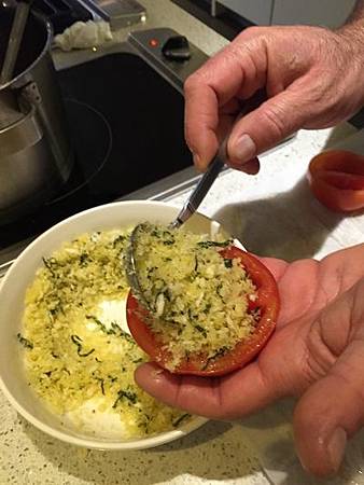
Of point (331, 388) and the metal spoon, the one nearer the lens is point (331, 388).
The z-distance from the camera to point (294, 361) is 394 mm.
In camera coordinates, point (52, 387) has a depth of 439 mm.
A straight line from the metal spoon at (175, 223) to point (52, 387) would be 116 mm long.
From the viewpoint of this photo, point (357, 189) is 512 mm away.
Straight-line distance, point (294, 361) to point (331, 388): 50 mm.
